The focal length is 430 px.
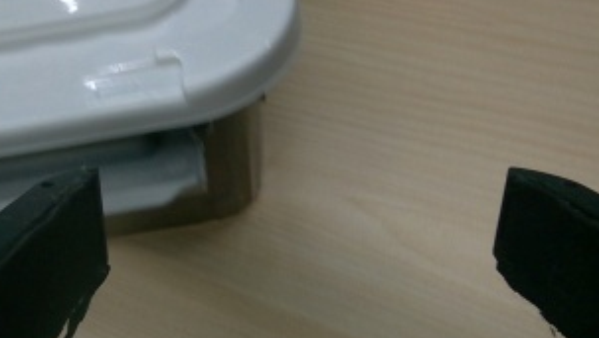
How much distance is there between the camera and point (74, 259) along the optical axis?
7.4 centimetres

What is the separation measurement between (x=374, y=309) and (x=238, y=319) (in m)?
0.067

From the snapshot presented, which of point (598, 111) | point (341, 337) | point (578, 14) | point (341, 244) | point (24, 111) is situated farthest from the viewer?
point (578, 14)

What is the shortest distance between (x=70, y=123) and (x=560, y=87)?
0.284 metres

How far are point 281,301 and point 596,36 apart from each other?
0.906 feet

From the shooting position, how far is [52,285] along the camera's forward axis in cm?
6.8

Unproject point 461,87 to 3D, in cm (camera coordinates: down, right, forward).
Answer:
(-5.2, 10.3, 28.4)

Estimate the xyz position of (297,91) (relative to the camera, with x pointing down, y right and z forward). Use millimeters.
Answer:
(-51, -2, 285)

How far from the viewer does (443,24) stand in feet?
1.030

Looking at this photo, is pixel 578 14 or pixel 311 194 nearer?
pixel 311 194

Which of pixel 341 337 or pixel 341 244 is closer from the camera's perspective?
pixel 341 337

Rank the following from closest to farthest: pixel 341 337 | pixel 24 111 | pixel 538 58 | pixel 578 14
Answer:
pixel 24 111 → pixel 341 337 → pixel 538 58 → pixel 578 14

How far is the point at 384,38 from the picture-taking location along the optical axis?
30.7 cm

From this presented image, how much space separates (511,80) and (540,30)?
0.178 feet

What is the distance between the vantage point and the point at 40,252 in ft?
0.211

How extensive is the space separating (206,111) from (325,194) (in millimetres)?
116

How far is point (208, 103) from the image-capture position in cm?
14.4

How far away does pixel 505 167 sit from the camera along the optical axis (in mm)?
255

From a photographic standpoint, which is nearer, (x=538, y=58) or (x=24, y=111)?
(x=24, y=111)

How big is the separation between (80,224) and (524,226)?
0.276 ft

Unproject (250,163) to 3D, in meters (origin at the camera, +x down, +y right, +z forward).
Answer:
(-0.003, -0.025, 0.214)

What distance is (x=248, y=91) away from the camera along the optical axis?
149mm

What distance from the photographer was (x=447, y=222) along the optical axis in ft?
0.782
